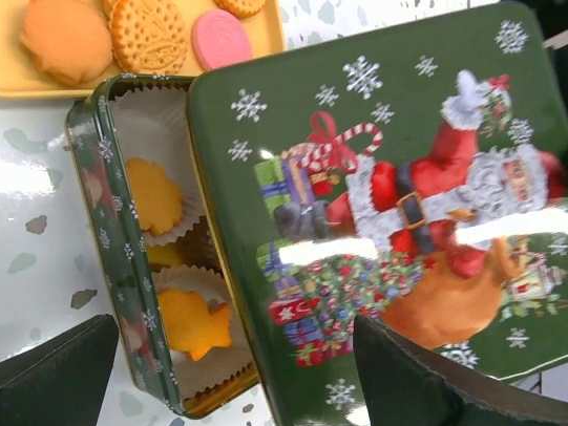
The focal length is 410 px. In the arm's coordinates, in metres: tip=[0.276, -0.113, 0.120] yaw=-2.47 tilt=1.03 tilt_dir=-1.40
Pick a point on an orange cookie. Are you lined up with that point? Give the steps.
Orange cookie: at (65, 36)
Spot straight below the gripper: (162, 307)
Error right in the picture ≈ -0.037 m
Error up in the picture ≈ 0.129 m
Picture right, in the arm's axes = (cos(yaw), sin(yaw)) = (cos(-2.47), sin(-2.47)) = (-0.783, -0.622)
Picture up, in the arm's axes = (-sin(yaw), cos(yaw)) = (0.622, -0.783)
Move = error right * picture right + error up * picture up = -0.037 * (-0.783, -0.622) + 0.129 * (0.622, -0.783) = (0.109, -0.078) m
Target = tip + move = (0.276, -0.113) + (0.109, -0.078) = (0.385, -0.191) m
Length of the move = sqrt(0.109^2 + (-0.078)^2) = 0.134 m
Lined up (within 0.02 m)? 0.134 >= 0.02, so no
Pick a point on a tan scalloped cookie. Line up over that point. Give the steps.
Tan scalloped cookie: at (149, 39)
Spot straight below the gripper: (162, 307)
Error right in the picture ≈ 0.006 m, after correcting for the viewing angle (in raw pixels, the point is left of the landing spot)
Error up in the picture ≈ 0.142 m
Picture right, in the arm's axes = (cos(yaw), sin(yaw)) = (cos(-2.47), sin(-2.47)) = (-0.783, -0.622)
Picture up, in the arm's axes = (-sin(yaw), cos(yaw)) = (0.622, -0.783)
Move = error right * picture right + error up * picture up = 0.006 * (-0.783, -0.622) + 0.142 * (0.622, -0.783) = (0.084, -0.115) m
Target = tip + move = (0.276, -0.113) + (0.084, -0.115) = (0.360, -0.228) m
Length of the move = sqrt(0.084^2 + (-0.115)^2) = 0.142 m
Lined up before moving (within 0.02 m)? 0.142 >= 0.02, so no
